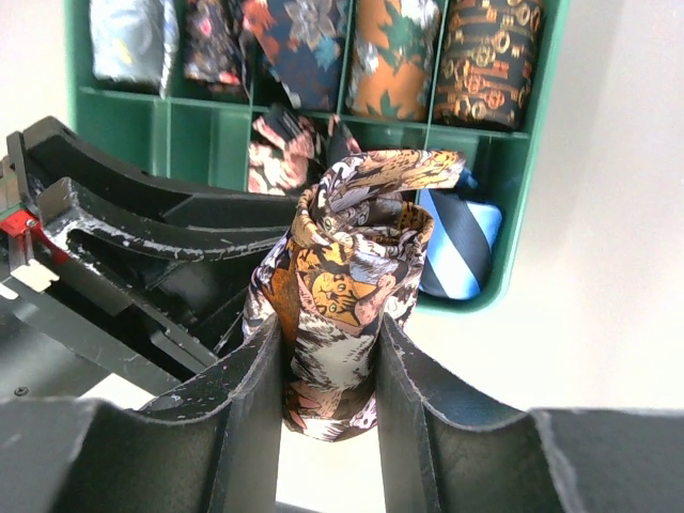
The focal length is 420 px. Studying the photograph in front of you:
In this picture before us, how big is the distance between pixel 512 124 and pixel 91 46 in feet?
0.924

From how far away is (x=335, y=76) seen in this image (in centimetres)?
26.3

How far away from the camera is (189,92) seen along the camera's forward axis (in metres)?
0.297

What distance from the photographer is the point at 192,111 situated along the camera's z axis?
31.8cm

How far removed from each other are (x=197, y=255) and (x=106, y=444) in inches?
4.28

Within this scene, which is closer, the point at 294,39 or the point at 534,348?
the point at 294,39

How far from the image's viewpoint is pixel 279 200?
0.205 m

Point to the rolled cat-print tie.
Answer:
(342, 278)

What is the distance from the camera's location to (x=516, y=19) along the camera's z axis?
23.0 cm

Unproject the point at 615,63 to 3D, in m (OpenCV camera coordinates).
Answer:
(0.199, -0.143, 0.301)

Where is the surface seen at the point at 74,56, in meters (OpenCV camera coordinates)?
(-0.178, -0.136, 0.276)

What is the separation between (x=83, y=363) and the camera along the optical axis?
142mm

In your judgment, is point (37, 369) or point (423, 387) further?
point (37, 369)

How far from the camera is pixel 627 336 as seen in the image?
0.344 metres

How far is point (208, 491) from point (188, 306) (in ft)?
0.364

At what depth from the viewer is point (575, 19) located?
0.299 meters

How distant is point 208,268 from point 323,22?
6.73 inches

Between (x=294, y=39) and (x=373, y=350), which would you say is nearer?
(x=373, y=350)
